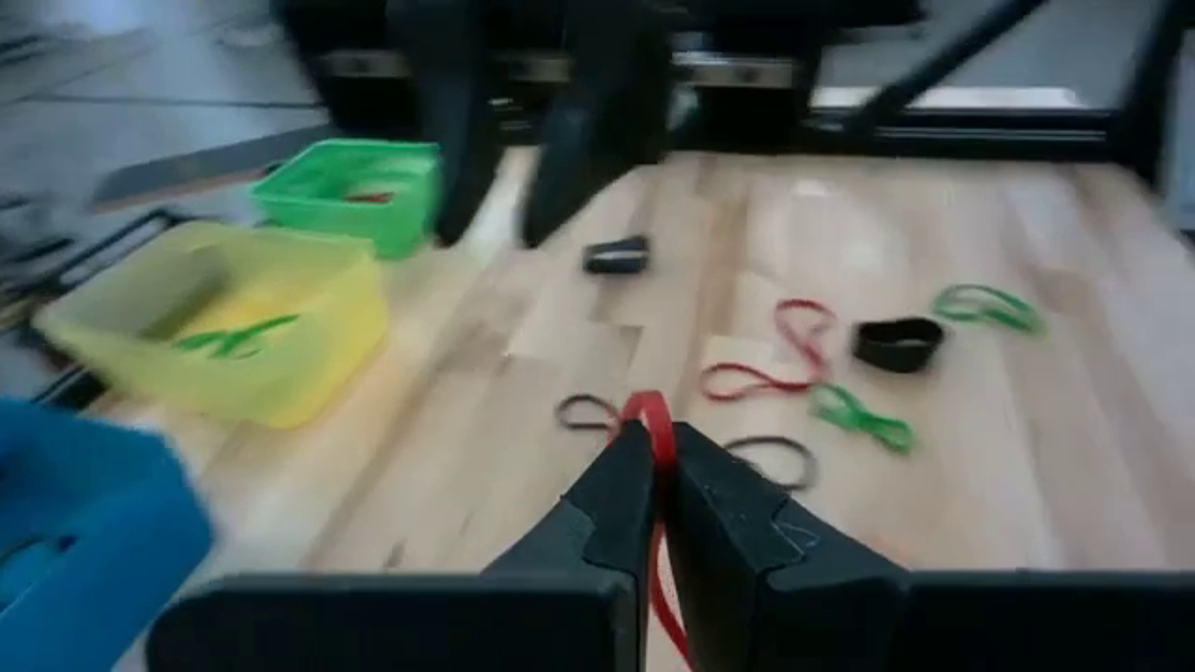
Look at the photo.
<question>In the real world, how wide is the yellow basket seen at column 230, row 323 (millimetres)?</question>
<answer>204 millimetres</answer>
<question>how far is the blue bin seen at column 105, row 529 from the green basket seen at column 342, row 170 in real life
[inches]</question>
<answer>16.5 inches</answer>
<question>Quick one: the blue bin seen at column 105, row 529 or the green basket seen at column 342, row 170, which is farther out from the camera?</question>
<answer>the green basket</answer>
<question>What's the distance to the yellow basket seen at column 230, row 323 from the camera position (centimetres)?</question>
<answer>46.5 centimetres</answer>
